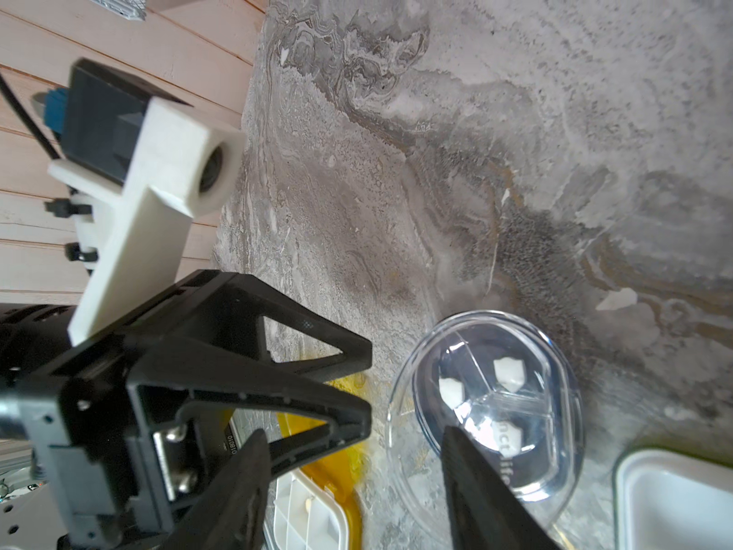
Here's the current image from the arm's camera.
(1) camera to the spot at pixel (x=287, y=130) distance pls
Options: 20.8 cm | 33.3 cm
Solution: 33.3 cm
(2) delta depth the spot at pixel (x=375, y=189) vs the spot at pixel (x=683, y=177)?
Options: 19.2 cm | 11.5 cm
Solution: 11.5 cm
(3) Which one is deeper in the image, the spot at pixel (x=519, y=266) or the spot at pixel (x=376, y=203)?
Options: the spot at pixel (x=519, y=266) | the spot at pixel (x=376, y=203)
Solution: the spot at pixel (x=376, y=203)
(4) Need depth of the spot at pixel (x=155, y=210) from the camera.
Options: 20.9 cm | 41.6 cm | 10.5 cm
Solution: 10.5 cm
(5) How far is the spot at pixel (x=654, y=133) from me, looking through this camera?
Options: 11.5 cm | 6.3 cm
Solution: 11.5 cm
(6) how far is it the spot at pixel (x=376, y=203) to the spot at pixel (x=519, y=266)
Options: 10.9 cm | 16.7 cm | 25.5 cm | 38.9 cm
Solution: 10.9 cm
